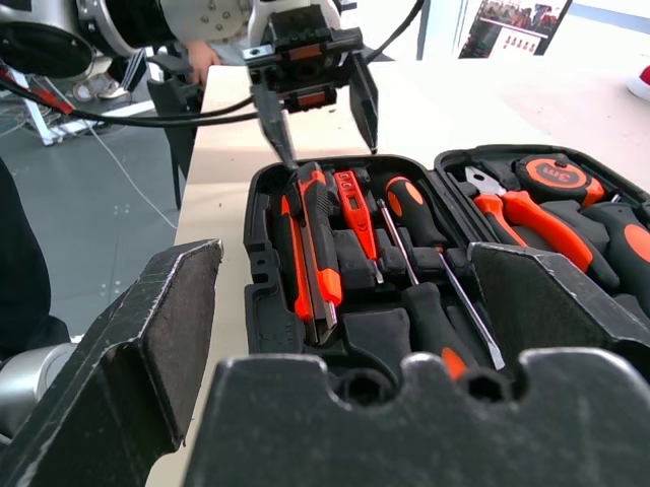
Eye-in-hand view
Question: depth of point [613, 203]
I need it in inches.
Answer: 11.2 inches

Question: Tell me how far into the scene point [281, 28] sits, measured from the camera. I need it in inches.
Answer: 9.6 inches

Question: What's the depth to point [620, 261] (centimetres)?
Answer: 24.0 centimetres

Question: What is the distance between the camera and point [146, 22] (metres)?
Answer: 0.283 metres

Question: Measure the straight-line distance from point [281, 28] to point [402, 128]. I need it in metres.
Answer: 0.246 metres

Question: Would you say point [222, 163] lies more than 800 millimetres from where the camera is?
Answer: no

